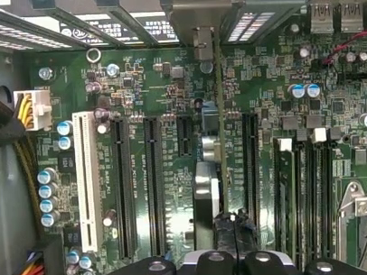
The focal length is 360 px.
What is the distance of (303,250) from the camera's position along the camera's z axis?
231 millimetres

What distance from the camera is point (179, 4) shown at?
4.45 inches

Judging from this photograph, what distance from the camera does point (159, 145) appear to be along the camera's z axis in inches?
8.98

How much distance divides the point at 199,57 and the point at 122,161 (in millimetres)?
97

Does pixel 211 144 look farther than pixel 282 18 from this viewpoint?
Yes

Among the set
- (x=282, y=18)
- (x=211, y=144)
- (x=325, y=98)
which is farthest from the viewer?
(x=325, y=98)

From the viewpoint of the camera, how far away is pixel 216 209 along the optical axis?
16.2 centimetres

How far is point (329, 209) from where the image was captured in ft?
0.743

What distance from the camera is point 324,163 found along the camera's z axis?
22.2 centimetres

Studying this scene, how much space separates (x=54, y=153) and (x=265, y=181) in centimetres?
13.5

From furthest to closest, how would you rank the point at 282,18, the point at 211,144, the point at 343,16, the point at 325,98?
1. the point at 325,98
2. the point at 343,16
3. the point at 211,144
4. the point at 282,18

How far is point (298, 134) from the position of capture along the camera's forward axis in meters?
0.207

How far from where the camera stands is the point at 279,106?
8.71 inches

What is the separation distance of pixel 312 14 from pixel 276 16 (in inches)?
3.21

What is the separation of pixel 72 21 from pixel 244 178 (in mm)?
140

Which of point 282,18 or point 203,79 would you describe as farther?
point 203,79

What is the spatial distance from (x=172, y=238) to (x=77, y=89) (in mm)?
113

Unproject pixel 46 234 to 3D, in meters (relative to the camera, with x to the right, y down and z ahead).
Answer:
(-0.087, 0.062, 0.238)

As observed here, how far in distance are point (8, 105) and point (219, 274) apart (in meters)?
0.175

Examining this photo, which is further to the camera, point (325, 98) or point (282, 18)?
point (325, 98)

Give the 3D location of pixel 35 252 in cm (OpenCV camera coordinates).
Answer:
(-8.6, 6.8, 21.9)

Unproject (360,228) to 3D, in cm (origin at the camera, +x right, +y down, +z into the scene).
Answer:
(11.7, 6.0, 22.7)

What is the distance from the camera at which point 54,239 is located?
23.0cm
